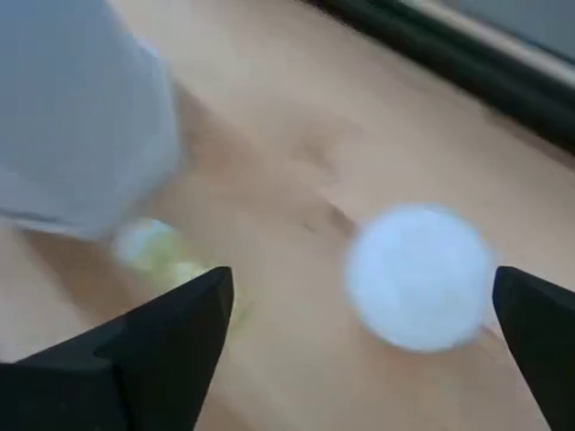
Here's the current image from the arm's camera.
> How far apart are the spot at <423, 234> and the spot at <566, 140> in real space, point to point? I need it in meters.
About 0.116 meters.
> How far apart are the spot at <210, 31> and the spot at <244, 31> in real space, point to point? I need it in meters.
About 0.025 meters.
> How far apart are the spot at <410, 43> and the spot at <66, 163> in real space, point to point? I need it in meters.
About 0.182 meters.
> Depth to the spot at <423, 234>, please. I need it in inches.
It's roughly 4.6 inches from the lens.
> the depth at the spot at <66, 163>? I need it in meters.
Maybe 0.178 meters.
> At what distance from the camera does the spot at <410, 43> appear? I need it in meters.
Maybe 0.212 meters.
